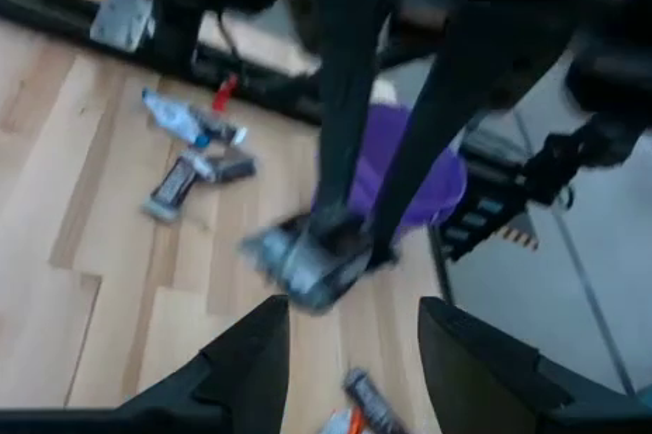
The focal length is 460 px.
**Camera frame question: should the TCP go up or down to point at the silver wrapper @ (304,260)?**
up

**In this image, is the purple basket @ (437,190) less than 200 millimeters from the tips of the fingers?**
nope

**How far does the silver wrapper @ (304,260) sit to either side of the jaws, in mm?**
left by 12 millimeters

